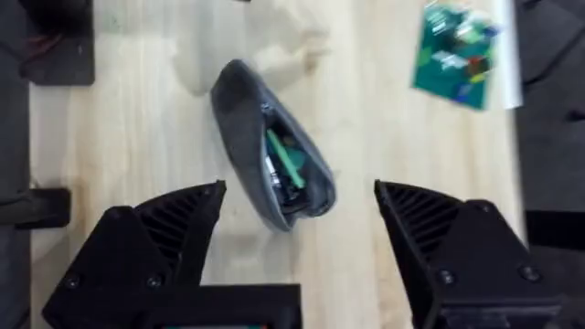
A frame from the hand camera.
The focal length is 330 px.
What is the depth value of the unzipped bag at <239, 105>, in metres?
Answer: The depth is 0.416 m.
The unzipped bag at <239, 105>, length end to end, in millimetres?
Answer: I'd put the unzipped bag at <239, 105> at 229 mm.
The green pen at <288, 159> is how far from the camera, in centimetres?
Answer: 45.9 cm or so.
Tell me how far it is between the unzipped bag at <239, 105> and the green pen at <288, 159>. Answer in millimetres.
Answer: I'd say 99 mm.
